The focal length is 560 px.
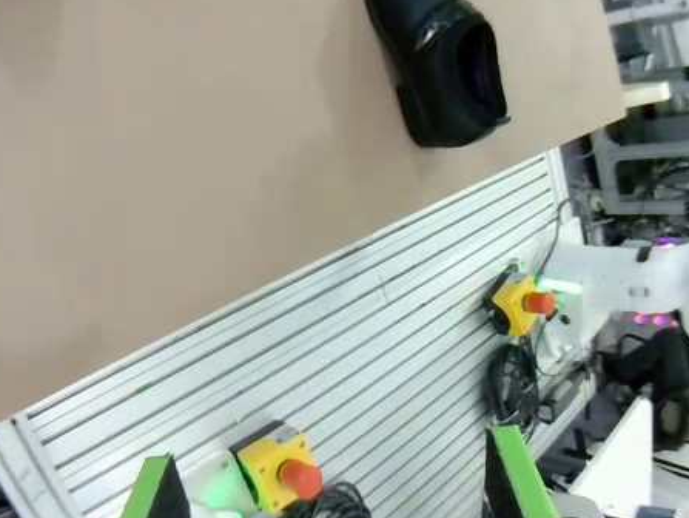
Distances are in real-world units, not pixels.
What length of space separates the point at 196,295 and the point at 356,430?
385 mm

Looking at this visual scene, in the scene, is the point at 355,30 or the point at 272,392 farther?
the point at 272,392

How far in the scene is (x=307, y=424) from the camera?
685 millimetres

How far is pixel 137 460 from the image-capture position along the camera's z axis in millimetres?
546

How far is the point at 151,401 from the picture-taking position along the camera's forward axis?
0.557 meters

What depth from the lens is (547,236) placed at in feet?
3.338

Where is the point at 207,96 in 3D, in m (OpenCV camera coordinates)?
(-0.112, -0.135, 0.440)

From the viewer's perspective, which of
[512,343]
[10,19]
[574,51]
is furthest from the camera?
[512,343]

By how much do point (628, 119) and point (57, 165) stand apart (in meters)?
2.952

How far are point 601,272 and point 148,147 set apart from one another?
2.562 ft

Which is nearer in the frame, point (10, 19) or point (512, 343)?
point (10, 19)

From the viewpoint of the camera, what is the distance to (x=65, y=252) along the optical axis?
14.66 inches

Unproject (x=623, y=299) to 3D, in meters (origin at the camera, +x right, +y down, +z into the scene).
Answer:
(0.481, 0.064, 0.882)

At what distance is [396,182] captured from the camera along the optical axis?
57.7cm

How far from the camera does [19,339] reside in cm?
35.1

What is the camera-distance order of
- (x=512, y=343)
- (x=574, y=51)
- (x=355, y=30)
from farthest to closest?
(x=512, y=343) → (x=574, y=51) → (x=355, y=30)

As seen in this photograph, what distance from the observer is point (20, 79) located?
34.3 cm

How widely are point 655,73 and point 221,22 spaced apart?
2986 millimetres

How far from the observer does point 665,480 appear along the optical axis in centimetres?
280.7

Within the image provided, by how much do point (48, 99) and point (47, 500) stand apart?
1.294ft

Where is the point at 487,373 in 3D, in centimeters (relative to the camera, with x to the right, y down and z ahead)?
(24.3, 19.1, 91.1)

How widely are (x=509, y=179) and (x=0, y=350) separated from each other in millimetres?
820

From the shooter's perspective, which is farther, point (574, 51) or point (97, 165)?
point (574, 51)
